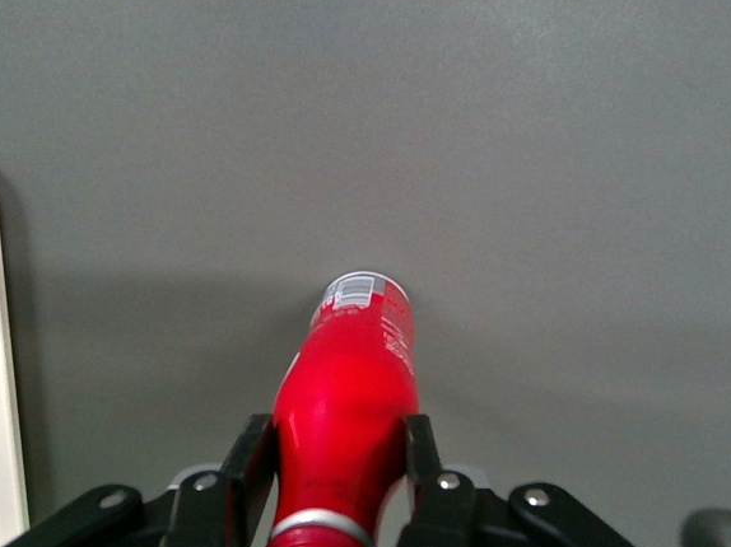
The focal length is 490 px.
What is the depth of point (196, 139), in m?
0.24
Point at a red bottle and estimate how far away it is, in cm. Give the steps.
Position in the image: (345, 386)
Endpoints: (270, 421), (405, 429)
Span in the image = √((405 − 270)² + (429 − 421)²) = 135 px
Real span ≈ 4.0 cm
Distance = focal length × real span / span in the image = 490 × 4.0 / 135 = 14.5 cm
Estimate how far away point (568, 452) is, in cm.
29.3
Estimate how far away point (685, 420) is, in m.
0.29
